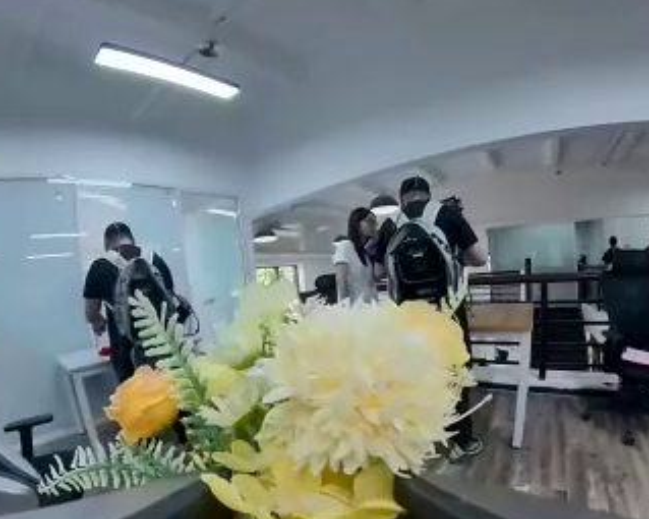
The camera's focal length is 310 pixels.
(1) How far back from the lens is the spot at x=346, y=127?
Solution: 373 centimeters
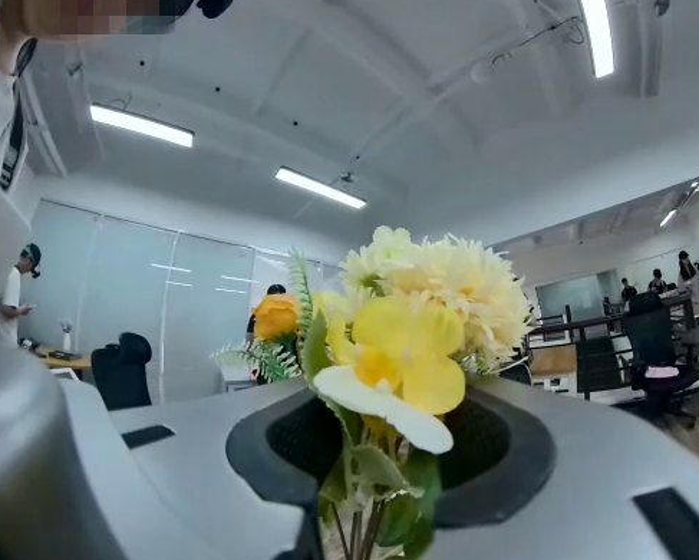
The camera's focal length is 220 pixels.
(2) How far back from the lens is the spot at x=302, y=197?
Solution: 407 centimeters
